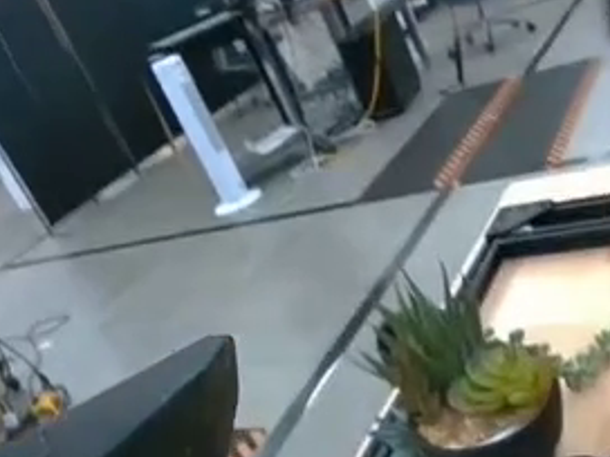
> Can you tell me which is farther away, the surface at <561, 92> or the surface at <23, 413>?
the surface at <561, 92>
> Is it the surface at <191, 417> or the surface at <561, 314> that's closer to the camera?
the surface at <191, 417>
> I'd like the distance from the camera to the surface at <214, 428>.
10 centimetres
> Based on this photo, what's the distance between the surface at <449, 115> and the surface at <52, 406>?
259 centimetres
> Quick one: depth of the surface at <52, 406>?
296 centimetres
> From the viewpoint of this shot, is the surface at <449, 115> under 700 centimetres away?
yes
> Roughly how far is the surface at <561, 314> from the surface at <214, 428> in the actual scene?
54 centimetres
